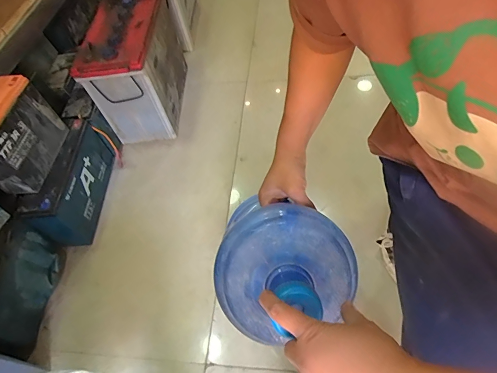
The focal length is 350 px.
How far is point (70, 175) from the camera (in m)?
0.798
